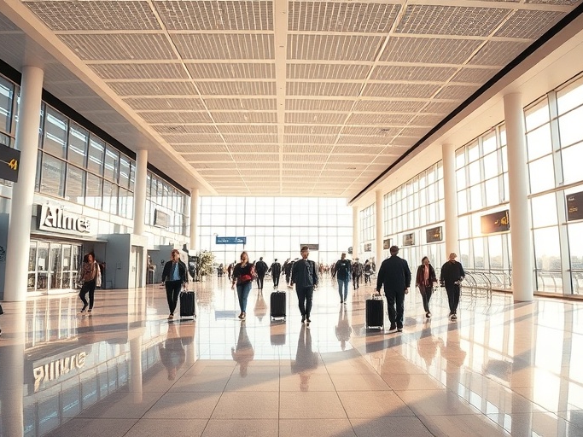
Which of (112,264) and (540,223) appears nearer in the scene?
(540,223)

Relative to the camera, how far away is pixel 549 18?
11.9m

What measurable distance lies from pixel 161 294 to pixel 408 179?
69.2 ft

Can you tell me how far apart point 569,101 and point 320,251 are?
1570 inches

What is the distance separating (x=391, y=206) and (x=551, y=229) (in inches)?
960

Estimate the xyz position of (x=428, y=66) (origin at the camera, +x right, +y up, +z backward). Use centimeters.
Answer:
(451, 502, -1494)

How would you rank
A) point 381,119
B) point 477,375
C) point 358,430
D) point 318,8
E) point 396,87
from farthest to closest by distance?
point 381,119 > point 396,87 > point 318,8 > point 477,375 > point 358,430

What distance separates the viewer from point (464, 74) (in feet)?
51.4

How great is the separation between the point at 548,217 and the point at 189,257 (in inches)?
963

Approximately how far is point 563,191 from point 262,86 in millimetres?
11810

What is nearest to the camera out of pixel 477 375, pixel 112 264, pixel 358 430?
pixel 358 430

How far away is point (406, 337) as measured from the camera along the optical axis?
8077 mm

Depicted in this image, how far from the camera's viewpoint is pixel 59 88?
702 inches

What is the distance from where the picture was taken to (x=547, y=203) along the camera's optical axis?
1764cm

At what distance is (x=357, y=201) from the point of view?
46.2m

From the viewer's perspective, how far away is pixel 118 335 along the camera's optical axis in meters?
8.33

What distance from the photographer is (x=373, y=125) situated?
2143cm

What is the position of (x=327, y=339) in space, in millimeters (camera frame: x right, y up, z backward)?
(623, -2082, -7878)

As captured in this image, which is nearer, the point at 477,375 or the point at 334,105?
the point at 477,375

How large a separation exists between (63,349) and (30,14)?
384 inches

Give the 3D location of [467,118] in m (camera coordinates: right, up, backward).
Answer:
(7.32, 4.17, -18.80)

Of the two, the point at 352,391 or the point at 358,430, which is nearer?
the point at 358,430

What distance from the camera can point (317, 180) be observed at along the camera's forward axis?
36.1m
